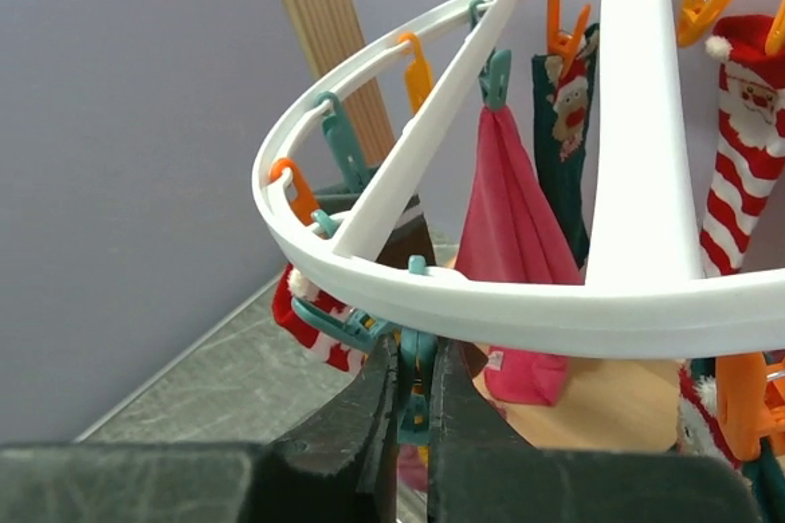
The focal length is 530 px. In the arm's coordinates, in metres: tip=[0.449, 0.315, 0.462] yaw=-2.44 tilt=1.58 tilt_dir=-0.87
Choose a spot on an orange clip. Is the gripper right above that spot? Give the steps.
Orange clip: pixel (419, 71)
Where the gripper would land: (421, 348)
Offset right in the picture ≈ -0.015 m
Offset up in the picture ≈ 0.217 m
Picture right, in the arm's axes = (cos(yaw), sin(yaw)) = (cos(-2.44), sin(-2.44)) = (-0.764, -0.645)
Picture up, in the arm's axes = (-sin(yaw), cos(yaw)) = (0.645, -0.764)
Move = offset right × picture right + offset up × picture up = -0.015 × (-0.764, -0.645) + 0.217 × (0.645, -0.764) = (0.151, -0.156) m
Target = tip + move = (0.449, 0.315) + (0.151, -0.156) = (0.600, 0.159) m
Length of the move = √(0.151² + (-0.156)²) = 0.217 m
Lined up (within 0.02 m)? 0.217 ≥ 0.02, so no
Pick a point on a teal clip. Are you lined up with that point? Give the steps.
Teal clip: pixel (338, 130)
Where the gripper would land: (421, 348)
Offset right in the picture ≈ -0.053 m
Offset up in the picture ≈ 0.151 m
Picture right, in the arm's axes = (cos(yaw), sin(yaw)) = (cos(-2.44), sin(-2.44)) = (-0.764, -0.645)
Picture up, in the arm's axes = (-sin(yaw), cos(yaw)) = (0.645, -0.764)
Move = offset right × picture right + offset up × picture up = -0.053 × (-0.764, -0.645) + 0.151 × (0.645, -0.764) = (0.138, -0.081) m
Target = tip + move = (0.449, 0.315) + (0.138, -0.081) = (0.587, 0.234) m
Length of the move = √(0.138² + (-0.081)²) = 0.160 m
Lined up (within 0.02 m)? 0.160 ≥ 0.02, so no
